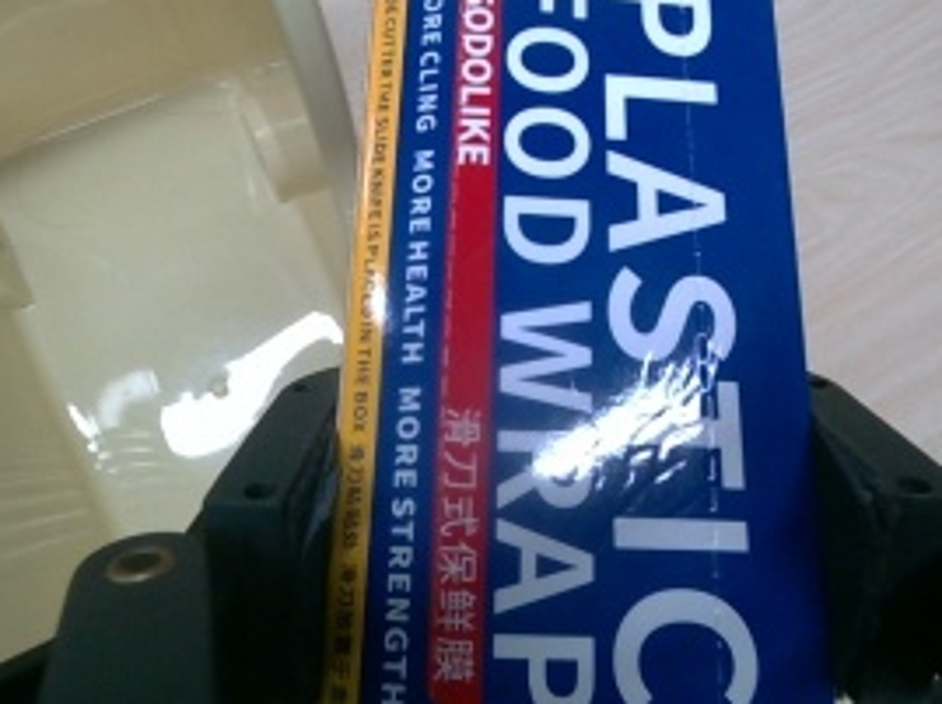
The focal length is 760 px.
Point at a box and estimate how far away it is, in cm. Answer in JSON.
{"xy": [579, 625], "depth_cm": 8.0}
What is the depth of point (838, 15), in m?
0.42
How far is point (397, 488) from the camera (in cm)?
8.4
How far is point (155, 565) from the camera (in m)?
0.07
